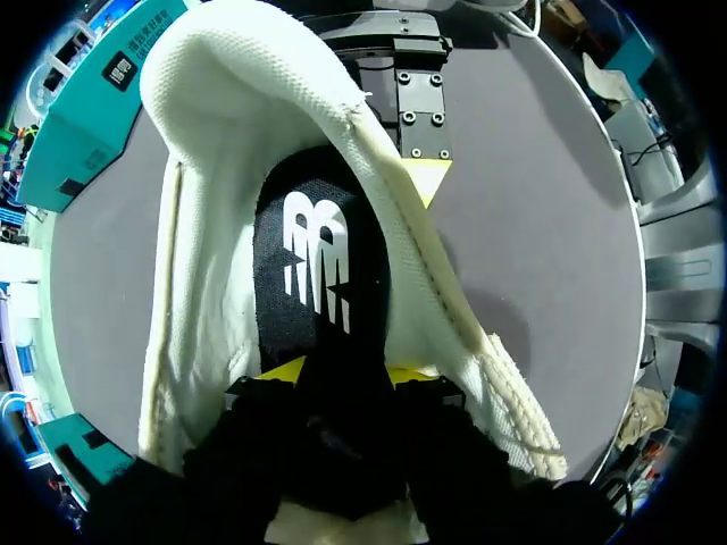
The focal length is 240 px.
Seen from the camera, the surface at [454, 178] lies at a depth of 5.4 inches.
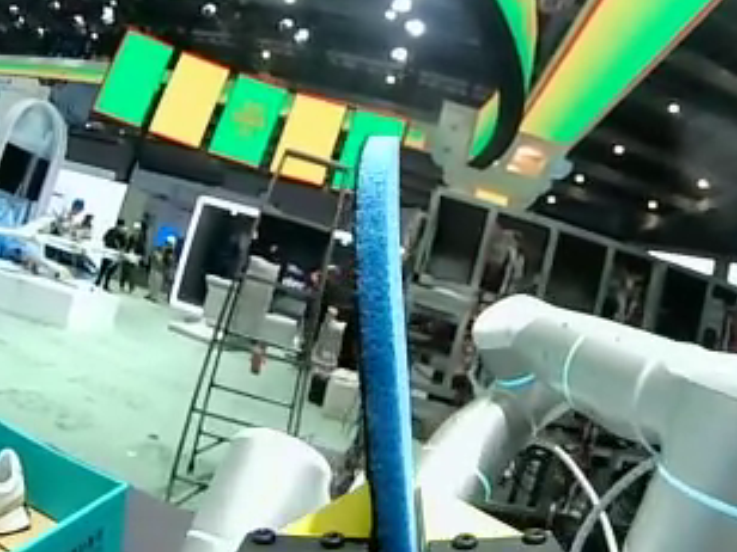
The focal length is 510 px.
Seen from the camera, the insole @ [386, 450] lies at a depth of 3.4 inches.
